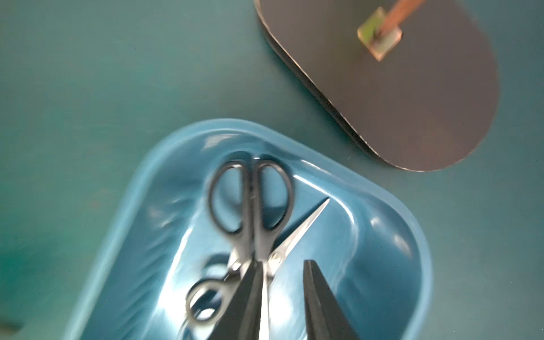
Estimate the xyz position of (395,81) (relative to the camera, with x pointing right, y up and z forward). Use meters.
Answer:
(0.093, 0.062, 0.148)

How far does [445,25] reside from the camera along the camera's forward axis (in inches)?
5.91

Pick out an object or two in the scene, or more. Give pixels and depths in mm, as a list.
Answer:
- steel blade (300, 229): 159 mm

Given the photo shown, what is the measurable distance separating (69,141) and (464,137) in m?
0.328

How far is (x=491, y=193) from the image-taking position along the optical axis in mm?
174

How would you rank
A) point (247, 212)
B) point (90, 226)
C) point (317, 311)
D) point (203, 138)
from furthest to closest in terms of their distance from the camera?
1. point (90, 226)
2. point (247, 212)
3. point (203, 138)
4. point (317, 311)

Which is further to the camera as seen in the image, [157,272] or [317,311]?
[157,272]

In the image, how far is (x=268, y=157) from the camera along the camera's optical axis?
0.151 metres

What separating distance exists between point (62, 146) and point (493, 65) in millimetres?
363

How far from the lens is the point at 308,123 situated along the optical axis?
16.9 cm

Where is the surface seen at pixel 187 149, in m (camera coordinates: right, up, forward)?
(-0.050, 0.009, 0.109)

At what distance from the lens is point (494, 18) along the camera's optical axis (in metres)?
0.171

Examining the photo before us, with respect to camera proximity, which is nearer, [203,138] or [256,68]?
[203,138]

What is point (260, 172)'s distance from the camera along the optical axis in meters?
0.150

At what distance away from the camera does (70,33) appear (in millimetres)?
164

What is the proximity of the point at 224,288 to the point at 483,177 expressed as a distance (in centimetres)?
24.3

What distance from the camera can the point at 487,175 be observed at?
174 mm

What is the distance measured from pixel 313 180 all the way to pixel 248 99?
3.41 inches
